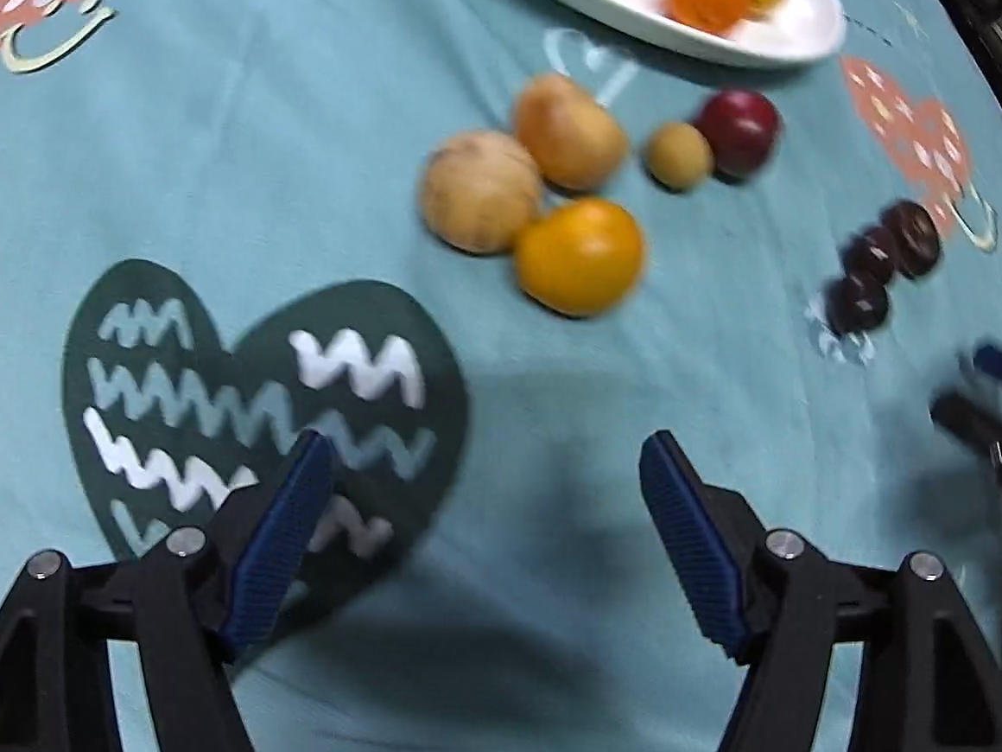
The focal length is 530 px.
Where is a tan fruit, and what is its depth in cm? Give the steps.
Location: (481, 184)
Edges: (440, 237), (518, 144)
Span in pixels = √((518 − 440)² + (237 − 144)²) = 121 px
Physical span ≈ 3.9 cm
Distance = focal length × physical span ÷ span in pixels = 530 × 3.9 ÷ 121 = 17.1 cm
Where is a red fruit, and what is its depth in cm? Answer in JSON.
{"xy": [740, 122], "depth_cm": 19.0}
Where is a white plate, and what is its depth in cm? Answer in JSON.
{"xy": [808, 28], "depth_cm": 25.2}
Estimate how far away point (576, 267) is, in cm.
15.7
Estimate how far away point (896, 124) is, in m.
0.26
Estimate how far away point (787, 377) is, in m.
0.18
